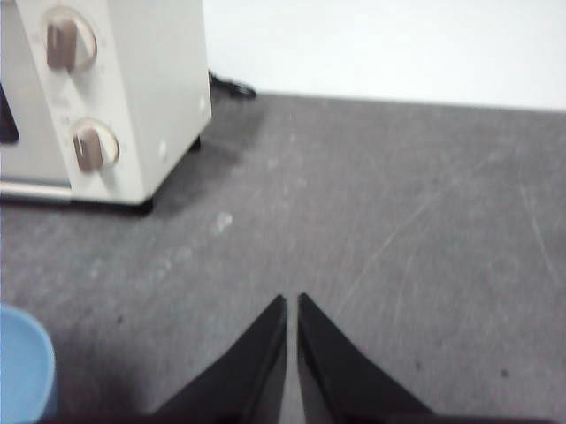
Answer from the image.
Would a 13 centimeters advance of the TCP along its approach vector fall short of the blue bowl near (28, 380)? nope
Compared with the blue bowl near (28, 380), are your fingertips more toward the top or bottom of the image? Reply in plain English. The fingertips are closer to the top edge than the blue bowl near (28, 380).
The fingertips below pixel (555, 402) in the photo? Nope.
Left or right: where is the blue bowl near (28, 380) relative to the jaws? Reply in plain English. The side of the gripper that the blue bowl near (28, 380) is on is the left.
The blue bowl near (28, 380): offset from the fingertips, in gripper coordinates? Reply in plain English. In gripper coordinates, the offset from the fingertips to the blue bowl near (28, 380) is 13.3 centimeters left, 8.1 centimeters down and 5.3 centimeters forward.
